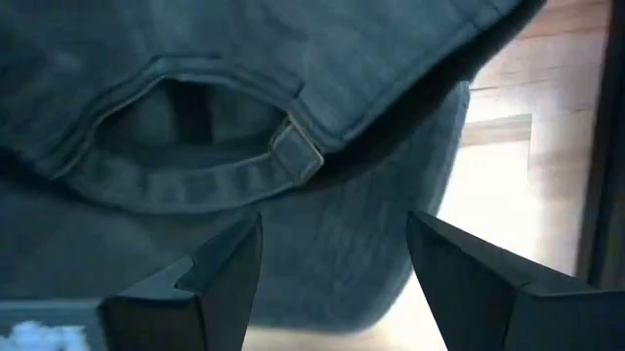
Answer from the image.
vertical error from the gripper's centerline to the strap buckle at pixel (297, 146), wrist view: 2.2 cm up
gripper lateral delta to the strap buckle at pixel (297, 146): 1.6 cm to the left
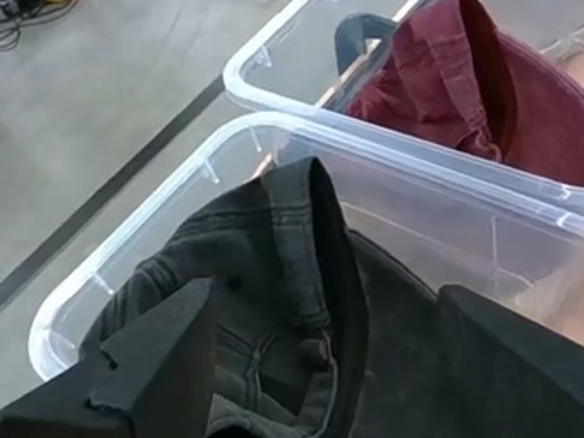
vertical error from the gripper's centerline to the dark hat at pixel (263, 323), wrist view: 11.9 cm down
gripper lateral delta to the dark hat at pixel (263, 323): 2.2 cm to the left
